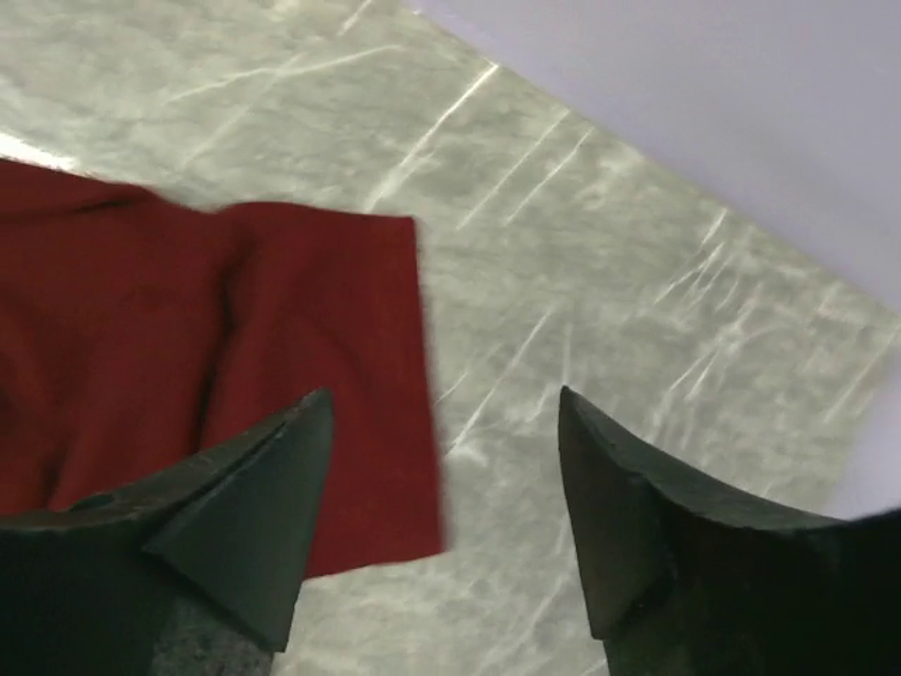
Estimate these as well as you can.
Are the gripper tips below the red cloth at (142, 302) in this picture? Yes.
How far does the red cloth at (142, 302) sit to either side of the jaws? Centering the tool tip on the red cloth calls for a sideways translation of 5.7 inches to the left.
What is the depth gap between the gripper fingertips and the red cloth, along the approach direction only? The approach depth from the fingertips to the red cloth is about 3.7 inches.
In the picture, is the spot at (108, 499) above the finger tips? No.
